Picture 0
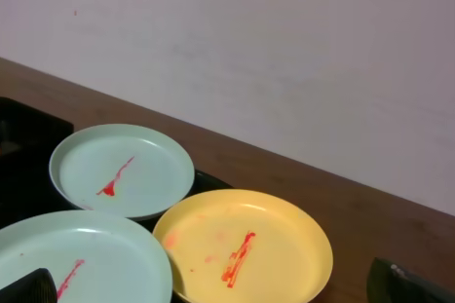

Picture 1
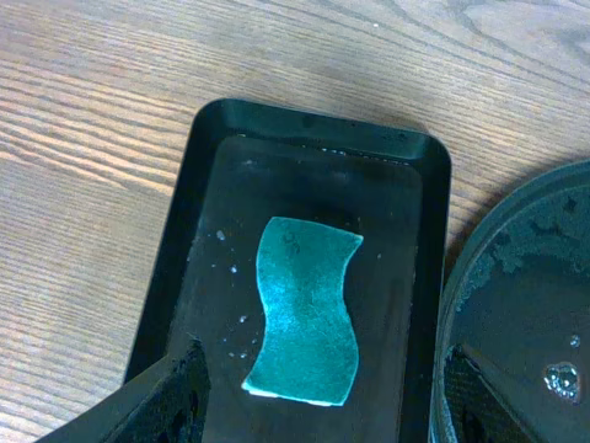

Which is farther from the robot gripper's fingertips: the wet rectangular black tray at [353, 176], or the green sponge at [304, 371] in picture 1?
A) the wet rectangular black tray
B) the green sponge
A
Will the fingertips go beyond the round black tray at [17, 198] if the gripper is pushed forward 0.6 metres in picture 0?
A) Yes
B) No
A
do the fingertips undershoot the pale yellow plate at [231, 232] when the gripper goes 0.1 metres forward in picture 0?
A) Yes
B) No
A
